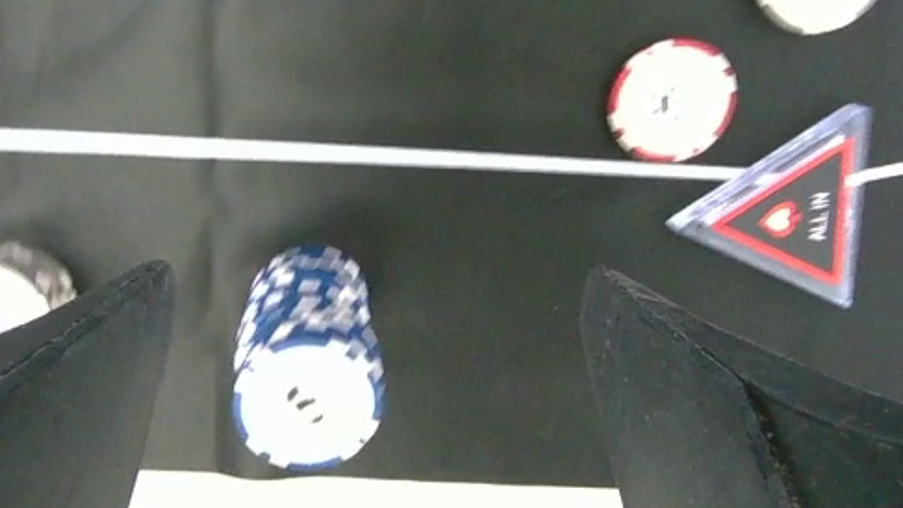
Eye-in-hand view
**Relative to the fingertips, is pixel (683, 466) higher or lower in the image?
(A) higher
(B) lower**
(B) lower

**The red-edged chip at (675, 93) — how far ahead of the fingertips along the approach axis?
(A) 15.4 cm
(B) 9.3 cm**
(B) 9.3 cm

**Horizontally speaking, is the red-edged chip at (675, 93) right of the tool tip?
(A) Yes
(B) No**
(A) Yes

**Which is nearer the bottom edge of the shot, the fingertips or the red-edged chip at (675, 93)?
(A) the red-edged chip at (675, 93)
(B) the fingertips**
(B) the fingertips

